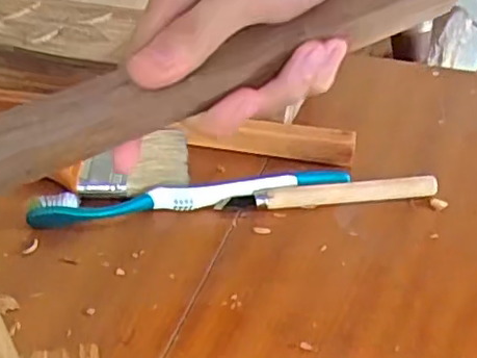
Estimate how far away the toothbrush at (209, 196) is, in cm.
36.9
